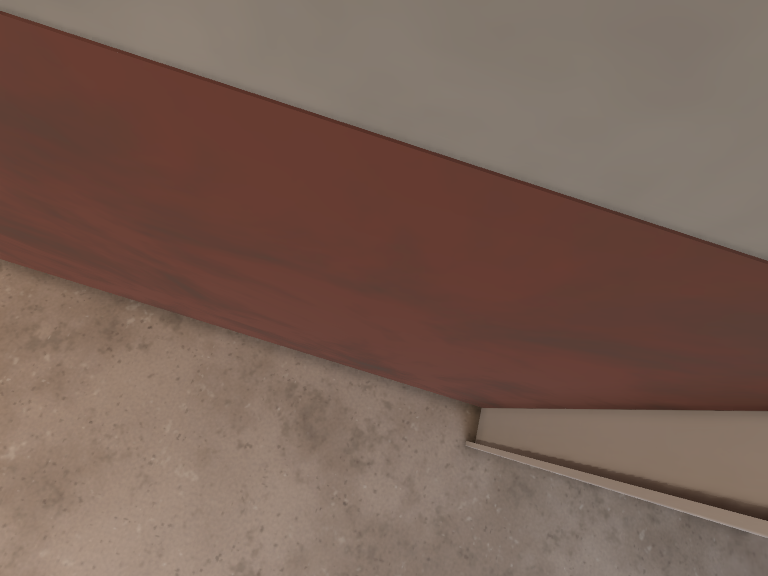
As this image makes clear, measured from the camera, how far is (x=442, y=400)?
111.9 centimetres

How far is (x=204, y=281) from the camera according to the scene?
57.4 cm

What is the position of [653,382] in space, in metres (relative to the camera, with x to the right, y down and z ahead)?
(0.299, 0.105, 0.403)

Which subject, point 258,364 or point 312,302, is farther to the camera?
point 258,364

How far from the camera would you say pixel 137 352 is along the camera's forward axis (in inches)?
41.55

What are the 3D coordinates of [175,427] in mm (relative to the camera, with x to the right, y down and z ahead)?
(-579, 387, 1008)

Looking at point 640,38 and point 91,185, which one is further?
point 91,185

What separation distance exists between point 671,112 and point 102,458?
51.13 inches

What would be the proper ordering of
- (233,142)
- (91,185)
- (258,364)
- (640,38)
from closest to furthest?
(640,38), (233,142), (91,185), (258,364)

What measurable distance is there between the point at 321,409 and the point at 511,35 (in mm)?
1072

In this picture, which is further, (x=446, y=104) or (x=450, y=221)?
(x=450, y=221)

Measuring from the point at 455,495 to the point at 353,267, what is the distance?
3.161 feet

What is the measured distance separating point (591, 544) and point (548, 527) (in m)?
0.133

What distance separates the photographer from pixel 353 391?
1.095 metres

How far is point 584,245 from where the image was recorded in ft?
0.673

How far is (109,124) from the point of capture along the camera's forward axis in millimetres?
228

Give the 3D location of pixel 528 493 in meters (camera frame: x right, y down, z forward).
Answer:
(0.425, 0.604, 1.067)

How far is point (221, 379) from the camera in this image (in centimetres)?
106.1

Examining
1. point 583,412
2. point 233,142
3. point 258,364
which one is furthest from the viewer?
point 258,364

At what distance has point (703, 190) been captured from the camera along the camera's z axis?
0.494 feet

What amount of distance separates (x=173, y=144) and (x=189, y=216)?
0.388 ft

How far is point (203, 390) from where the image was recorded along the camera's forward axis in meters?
1.046

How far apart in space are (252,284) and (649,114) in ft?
1.545
